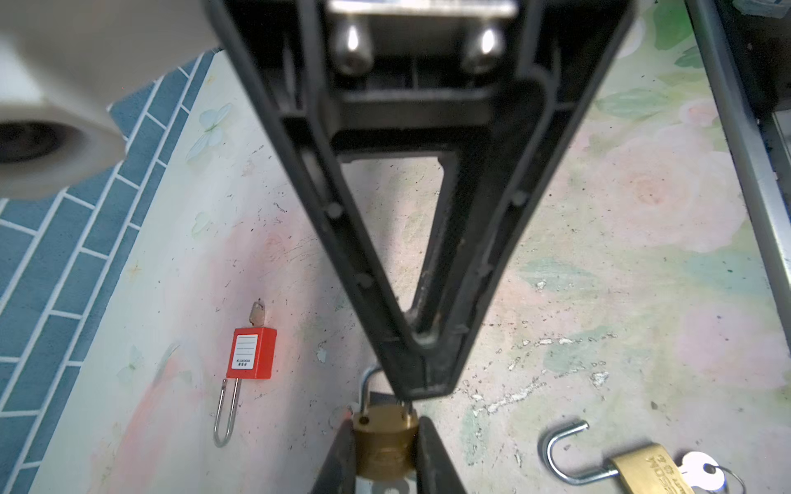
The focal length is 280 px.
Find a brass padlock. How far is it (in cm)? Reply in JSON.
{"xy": [385, 424], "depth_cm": 8.6}
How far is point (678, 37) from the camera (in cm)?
23.5
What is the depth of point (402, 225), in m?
0.275
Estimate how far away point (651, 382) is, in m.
0.171
